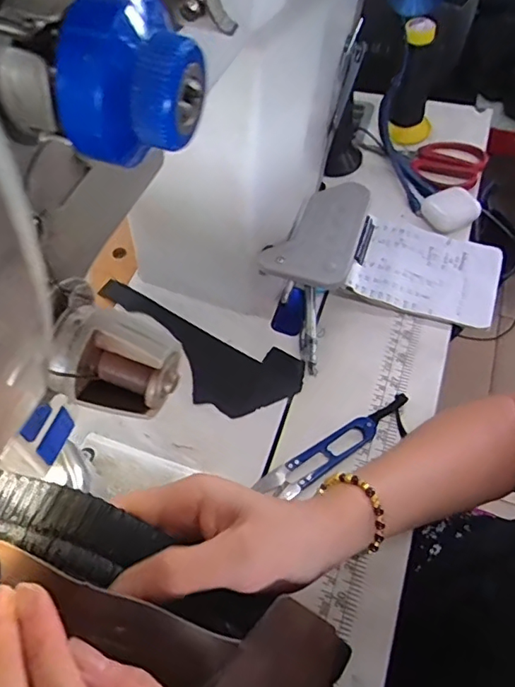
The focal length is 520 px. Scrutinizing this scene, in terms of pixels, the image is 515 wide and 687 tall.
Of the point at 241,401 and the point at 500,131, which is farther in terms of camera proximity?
the point at 500,131

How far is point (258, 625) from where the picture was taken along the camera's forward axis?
22.4 centimetres

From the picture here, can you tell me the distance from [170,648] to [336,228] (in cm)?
32.4

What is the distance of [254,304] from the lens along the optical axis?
1.637ft

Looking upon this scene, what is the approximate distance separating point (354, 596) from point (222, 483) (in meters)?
0.186

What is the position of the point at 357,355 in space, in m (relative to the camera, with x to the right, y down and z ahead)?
(0.091, 0.011, 0.475)

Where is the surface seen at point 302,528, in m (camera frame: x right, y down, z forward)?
(0.022, 0.088, 0.249)

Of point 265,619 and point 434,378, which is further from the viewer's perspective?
point 434,378

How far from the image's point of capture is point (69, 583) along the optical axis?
19.5 centimetres

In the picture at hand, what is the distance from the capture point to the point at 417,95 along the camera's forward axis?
0.655 metres

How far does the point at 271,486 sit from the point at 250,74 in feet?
0.945

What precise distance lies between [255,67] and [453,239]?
0.340m

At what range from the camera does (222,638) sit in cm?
20.9

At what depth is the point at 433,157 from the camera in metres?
0.617

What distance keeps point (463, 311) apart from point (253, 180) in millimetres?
249

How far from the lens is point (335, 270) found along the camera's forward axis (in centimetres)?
40.1

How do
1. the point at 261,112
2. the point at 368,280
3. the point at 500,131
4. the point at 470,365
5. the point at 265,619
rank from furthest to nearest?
1. the point at 470,365
2. the point at 500,131
3. the point at 368,280
4. the point at 261,112
5. the point at 265,619

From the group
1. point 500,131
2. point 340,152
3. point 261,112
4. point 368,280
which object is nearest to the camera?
point 261,112

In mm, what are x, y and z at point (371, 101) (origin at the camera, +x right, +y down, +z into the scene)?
(157, -335, 719)

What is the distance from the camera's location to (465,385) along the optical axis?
1.552 metres

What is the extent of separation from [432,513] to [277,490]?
0.122 meters

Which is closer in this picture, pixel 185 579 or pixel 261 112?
pixel 185 579

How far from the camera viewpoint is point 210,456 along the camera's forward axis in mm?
427
